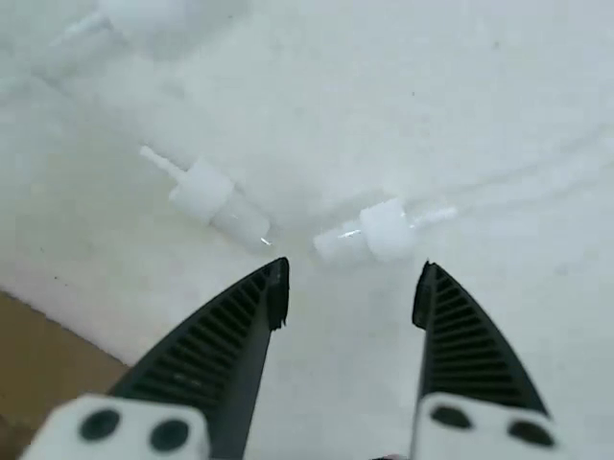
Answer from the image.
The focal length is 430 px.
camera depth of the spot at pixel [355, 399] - 9.3 inches
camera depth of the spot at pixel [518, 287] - 7.8 inches
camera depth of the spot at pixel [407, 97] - 6.4 inches
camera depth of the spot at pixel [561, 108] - 6.4 inches
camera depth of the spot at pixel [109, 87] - 6.5 inches
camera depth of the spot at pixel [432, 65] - 6.2 inches
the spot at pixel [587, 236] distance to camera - 7.3 inches
